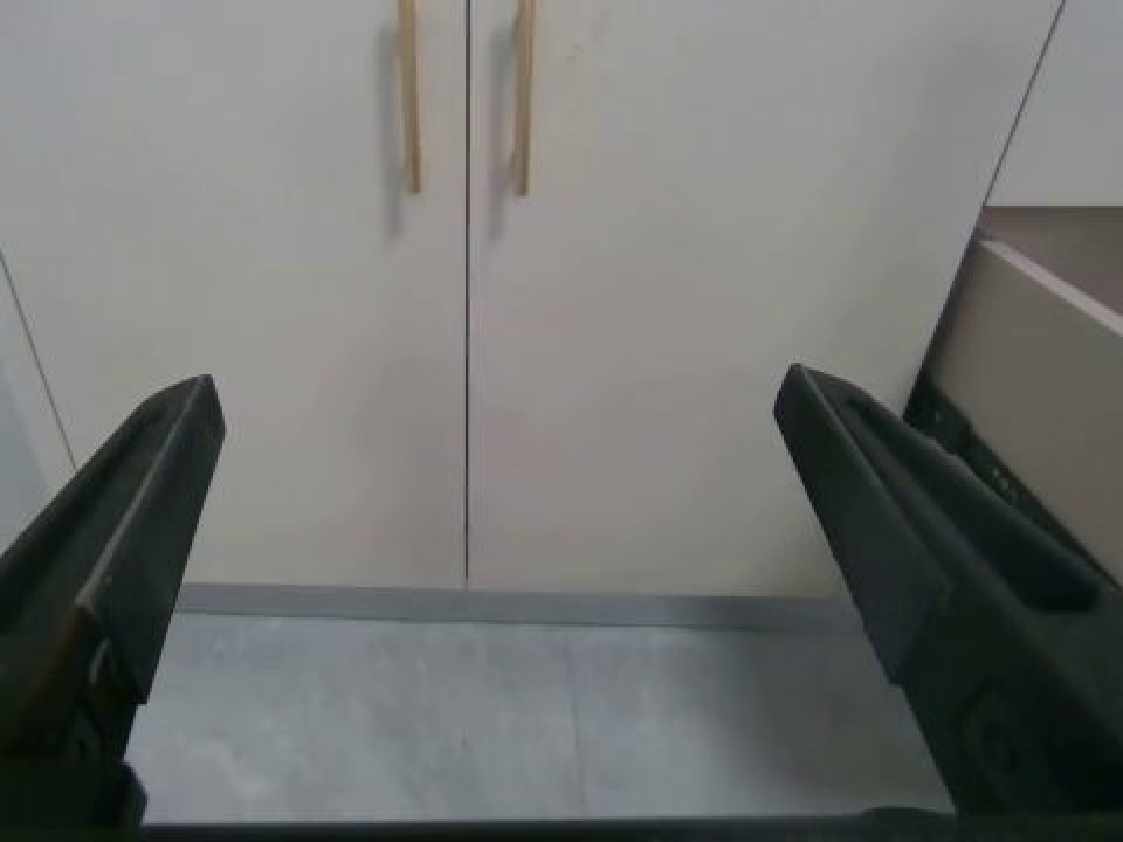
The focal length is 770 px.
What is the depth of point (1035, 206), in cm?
58.7
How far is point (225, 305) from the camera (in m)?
0.67
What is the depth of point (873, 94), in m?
0.55
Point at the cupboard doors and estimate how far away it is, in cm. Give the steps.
Pixel: (639, 279)
Edges: (472, 293), (945, 299)
Size in the image = √((945 − 472)² + (299 − 293)²) = 473 px
Real size ≈ 39.5 cm
Depth = focal length × real size / size in the image = 770 × 39.5 / 473 = 64.3 cm
